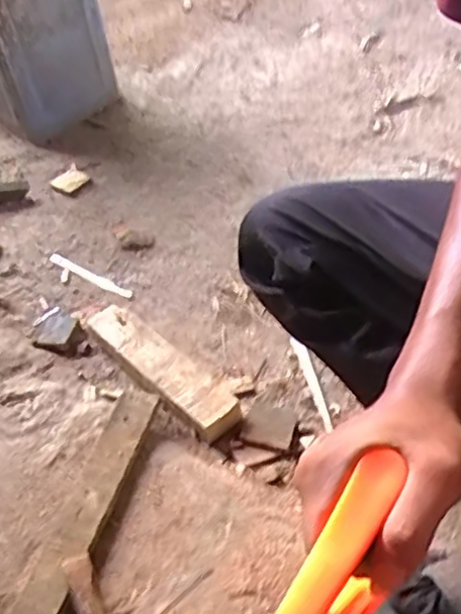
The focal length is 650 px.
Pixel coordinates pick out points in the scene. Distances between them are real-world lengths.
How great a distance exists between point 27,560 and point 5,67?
93.2cm

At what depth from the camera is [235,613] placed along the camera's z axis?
60.1 cm

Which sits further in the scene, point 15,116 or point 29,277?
point 15,116

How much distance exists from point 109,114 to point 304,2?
0.706m

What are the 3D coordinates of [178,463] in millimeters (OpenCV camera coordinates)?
(-59, 178, 730)

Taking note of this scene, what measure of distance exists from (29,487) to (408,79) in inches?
43.81

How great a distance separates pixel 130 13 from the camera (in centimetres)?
179.5

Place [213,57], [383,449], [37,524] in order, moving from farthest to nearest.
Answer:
1. [213,57]
2. [37,524]
3. [383,449]

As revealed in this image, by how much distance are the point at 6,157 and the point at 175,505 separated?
90.8 centimetres

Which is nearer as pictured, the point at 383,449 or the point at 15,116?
the point at 383,449

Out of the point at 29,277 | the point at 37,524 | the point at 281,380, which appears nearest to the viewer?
the point at 37,524

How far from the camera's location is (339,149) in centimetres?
122.2

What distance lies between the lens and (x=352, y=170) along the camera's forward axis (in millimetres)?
1180

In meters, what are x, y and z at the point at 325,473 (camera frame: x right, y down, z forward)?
(0.045, 0.079, 0.305)

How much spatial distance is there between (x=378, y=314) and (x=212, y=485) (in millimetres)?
270

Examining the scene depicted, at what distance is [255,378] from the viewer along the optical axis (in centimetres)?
84.2

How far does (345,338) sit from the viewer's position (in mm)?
600

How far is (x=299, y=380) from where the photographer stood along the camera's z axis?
833 mm

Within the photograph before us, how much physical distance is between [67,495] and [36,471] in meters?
0.060

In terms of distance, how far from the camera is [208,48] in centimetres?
153.4

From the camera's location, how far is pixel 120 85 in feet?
4.745

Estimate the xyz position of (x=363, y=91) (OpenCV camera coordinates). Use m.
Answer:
(0.271, -0.439, 1.355)

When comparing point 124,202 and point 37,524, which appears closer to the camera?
point 37,524
